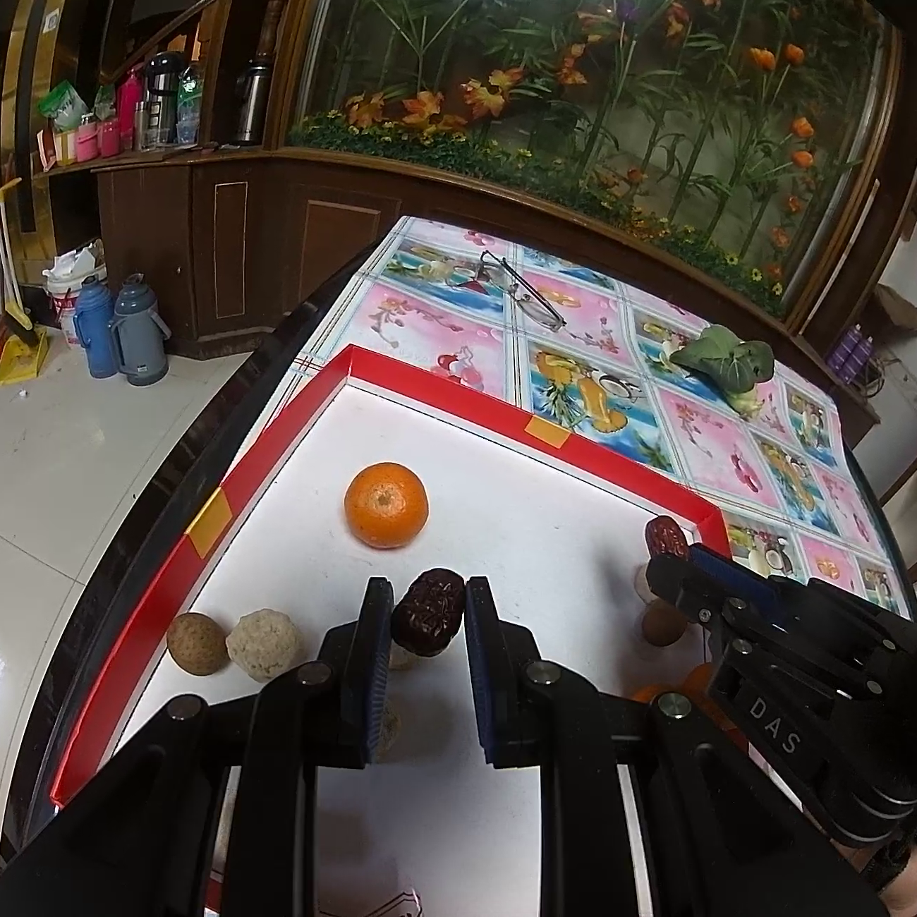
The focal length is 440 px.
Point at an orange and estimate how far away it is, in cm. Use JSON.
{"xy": [387, 504], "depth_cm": 16.6}
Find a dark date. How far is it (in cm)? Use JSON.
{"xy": [426, 618], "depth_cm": 11.0}
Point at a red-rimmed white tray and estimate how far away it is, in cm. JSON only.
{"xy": [532, 507], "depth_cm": 22.2}
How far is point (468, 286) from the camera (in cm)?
40.0
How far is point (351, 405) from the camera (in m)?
0.237
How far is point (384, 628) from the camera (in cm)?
9.8
